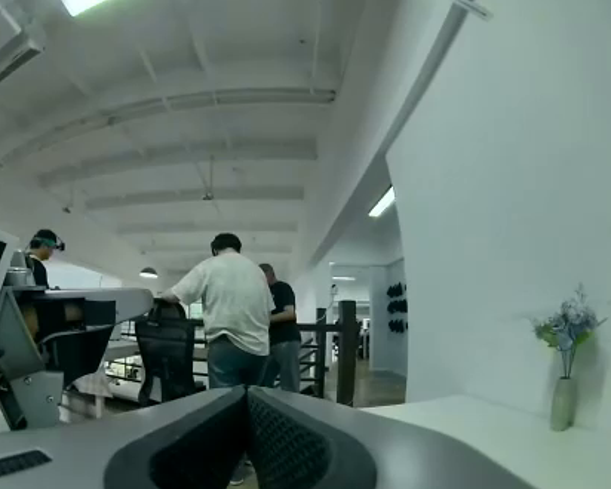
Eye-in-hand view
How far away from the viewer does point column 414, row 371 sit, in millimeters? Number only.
1043

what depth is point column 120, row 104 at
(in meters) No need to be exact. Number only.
1.94

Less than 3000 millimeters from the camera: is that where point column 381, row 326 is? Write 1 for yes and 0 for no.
0

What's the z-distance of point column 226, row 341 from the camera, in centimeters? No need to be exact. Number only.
109

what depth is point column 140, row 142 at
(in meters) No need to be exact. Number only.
2.68

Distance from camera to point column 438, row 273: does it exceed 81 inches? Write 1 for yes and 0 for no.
0

